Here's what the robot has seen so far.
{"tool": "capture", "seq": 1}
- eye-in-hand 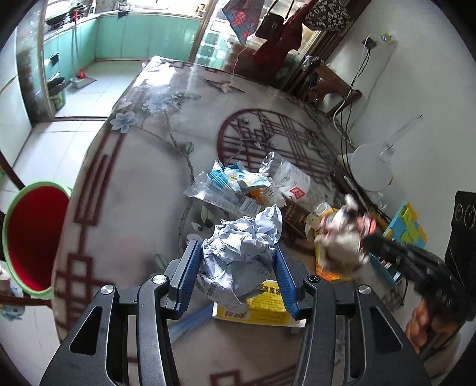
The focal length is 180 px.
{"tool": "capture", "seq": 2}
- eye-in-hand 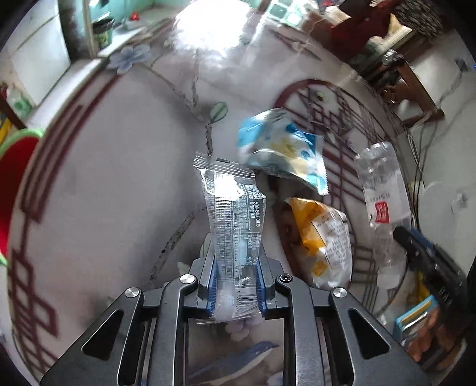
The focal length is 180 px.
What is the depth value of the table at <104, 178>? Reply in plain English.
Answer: From the viewpoint of this photo, the table at <104, 178> is 4.9 in away.
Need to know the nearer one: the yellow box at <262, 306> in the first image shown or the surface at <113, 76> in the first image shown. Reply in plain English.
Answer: Comparing how far the yellow box at <262, 306> in the first image shown and the surface at <113, 76> in the first image shown are from the camera, the nearer is the yellow box at <262, 306> in the first image shown.
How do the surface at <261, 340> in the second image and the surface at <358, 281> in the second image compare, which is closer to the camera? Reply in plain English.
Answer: From the camera's viewpoint, the closer of the surface at <261, 340> in the second image and the surface at <358, 281> in the second image is the surface at <261, 340> in the second image.
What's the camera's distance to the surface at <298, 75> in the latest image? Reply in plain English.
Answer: Looking through the camera, the surface at <298, 75> in the latest image is about 9.7 in away.
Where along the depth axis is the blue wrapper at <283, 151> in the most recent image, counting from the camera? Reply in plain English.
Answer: The range from the camera to the blue wrapper at <283, 151> in the most recent image is 6.6 in.
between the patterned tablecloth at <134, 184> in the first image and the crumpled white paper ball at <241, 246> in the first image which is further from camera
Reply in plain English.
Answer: Of the patterned tablecloth at <134, 184> in the first image and the crumpled white paper ball at <241, 246> in the first image, the one sitting further away is the patterned tablecloth.
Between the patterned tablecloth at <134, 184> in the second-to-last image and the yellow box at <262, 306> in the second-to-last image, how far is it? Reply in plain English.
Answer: The distance of the yellow box at <262, 306> in the second-to-last image from the patterned tablecloth at <134, 184> in the second-to-last image is about 9.6 in.
